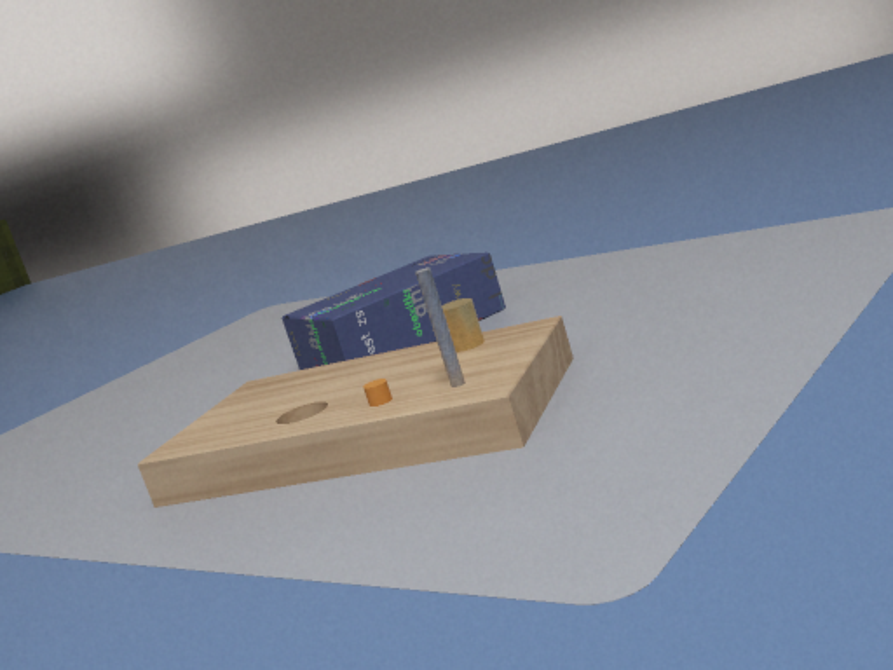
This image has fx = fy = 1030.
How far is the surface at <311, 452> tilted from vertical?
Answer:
0°.
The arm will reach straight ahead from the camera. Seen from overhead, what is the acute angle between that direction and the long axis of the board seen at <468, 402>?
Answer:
68°.
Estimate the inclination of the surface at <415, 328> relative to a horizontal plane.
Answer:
90°.
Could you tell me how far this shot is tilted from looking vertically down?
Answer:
77°.
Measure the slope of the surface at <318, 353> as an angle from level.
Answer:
90°.
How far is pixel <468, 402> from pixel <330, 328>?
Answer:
14 cm.
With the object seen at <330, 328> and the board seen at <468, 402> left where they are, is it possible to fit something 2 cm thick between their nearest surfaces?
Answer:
Yes.
